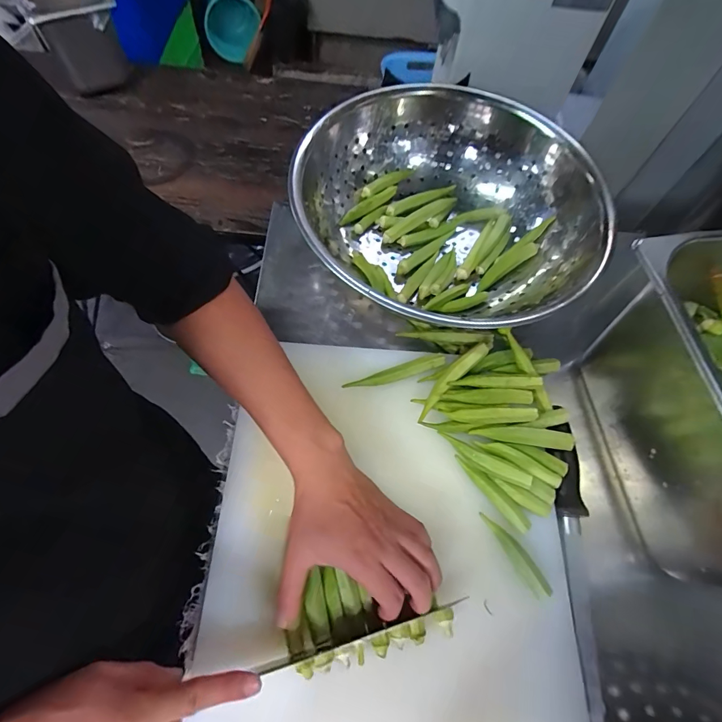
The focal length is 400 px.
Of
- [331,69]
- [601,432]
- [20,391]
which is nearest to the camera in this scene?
[20,391]

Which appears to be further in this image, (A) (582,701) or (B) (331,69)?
(B) (331,69)

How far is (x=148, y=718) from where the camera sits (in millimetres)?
263

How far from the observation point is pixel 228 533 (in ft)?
1.332

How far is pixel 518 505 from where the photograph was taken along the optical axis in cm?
41.3

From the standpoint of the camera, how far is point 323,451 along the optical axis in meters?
0.355

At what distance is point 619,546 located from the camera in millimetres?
467

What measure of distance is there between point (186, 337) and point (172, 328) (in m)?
0.013

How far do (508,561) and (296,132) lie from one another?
858mm

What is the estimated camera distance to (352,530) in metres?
0.338

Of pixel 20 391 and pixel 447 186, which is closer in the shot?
pixel 20 391

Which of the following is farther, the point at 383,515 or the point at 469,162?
the point at 469,162

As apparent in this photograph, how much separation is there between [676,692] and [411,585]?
287 millimetres

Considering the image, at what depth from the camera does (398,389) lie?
46.2cm

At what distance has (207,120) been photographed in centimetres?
86.6

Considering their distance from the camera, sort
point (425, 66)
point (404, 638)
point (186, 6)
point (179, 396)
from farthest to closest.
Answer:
point (186, 6)
point (425, 66)
point (179, 396)
point (404, 638)

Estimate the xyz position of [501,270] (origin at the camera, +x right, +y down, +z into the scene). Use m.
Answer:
(0.198, -0.127, 0.562)

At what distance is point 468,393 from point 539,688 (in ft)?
0.938

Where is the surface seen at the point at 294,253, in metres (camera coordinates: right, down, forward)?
(-0.094, -0.152, 0.566)

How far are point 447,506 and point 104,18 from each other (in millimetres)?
1069

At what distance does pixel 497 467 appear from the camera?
41.7 centimetres

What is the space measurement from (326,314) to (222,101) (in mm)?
675

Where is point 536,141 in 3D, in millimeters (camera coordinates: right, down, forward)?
(253, -317, 576)
